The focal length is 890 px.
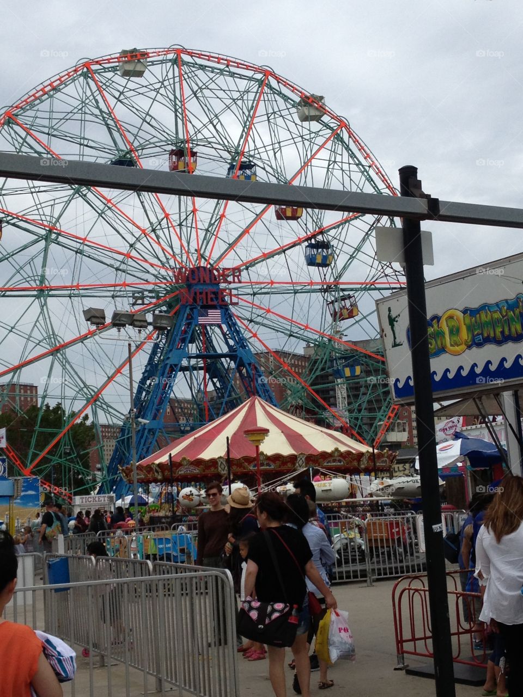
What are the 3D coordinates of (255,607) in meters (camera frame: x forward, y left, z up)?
(5.57, 0.04, -1.62)

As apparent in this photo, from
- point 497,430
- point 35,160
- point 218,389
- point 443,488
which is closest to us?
point 35,160

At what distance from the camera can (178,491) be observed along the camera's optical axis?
1065 inches

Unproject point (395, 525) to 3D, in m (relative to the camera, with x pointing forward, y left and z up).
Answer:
(14.69, -2.20, -2.92)

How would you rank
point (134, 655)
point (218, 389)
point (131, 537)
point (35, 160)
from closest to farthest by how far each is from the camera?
1. point (35, 160)
2. point (134, 655)
3. point (131, 537)
4. point (218, 389)

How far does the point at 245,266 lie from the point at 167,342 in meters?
4.00

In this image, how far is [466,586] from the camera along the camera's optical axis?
7691 millimetres

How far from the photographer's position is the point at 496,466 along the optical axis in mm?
19391

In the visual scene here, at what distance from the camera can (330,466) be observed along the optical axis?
21.3 metres

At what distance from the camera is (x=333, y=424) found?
3591 cm

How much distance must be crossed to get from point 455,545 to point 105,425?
2701cm

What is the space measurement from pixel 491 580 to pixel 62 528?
604 inches

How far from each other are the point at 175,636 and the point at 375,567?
27.6ft

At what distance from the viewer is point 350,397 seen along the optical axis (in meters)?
43.7

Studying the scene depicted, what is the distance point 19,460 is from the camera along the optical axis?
107 feet

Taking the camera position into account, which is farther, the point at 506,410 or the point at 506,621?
the point at 506,410

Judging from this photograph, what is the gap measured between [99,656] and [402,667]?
2468mm

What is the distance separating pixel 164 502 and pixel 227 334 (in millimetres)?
7202

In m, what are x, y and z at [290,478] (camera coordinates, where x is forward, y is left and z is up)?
(21.92, -0.72, -3.21)

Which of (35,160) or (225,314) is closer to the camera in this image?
(35,160)

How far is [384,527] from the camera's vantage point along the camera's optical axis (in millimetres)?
14469

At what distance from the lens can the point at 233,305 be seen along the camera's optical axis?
3259 cm

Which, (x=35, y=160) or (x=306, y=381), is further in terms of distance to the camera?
(x=306, y=381)
